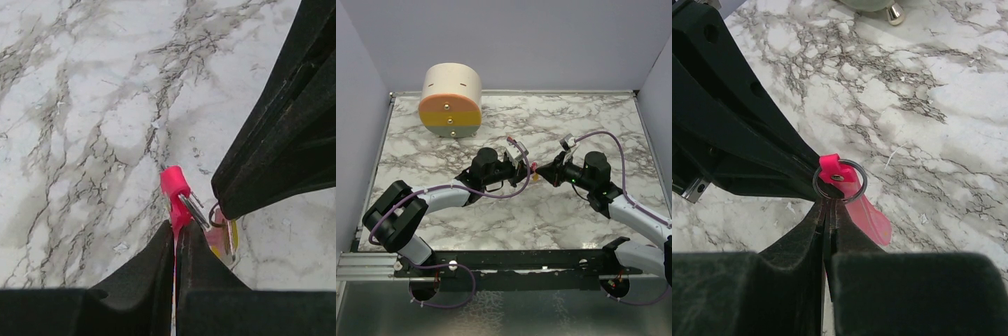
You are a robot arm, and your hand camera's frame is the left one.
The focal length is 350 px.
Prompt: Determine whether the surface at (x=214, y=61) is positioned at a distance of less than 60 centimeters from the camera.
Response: Yes

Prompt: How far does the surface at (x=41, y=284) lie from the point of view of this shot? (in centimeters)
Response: Depth: 25.8 centimeters.

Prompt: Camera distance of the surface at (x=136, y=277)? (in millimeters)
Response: The depth is 85 millimeters.

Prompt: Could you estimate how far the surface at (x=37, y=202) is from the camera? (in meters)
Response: I'd say 0.289 meters.

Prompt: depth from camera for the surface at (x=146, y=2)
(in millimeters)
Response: 425 millimeters.

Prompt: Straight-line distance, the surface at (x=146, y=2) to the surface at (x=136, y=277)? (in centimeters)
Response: Straight line: 40.6 centimeters.

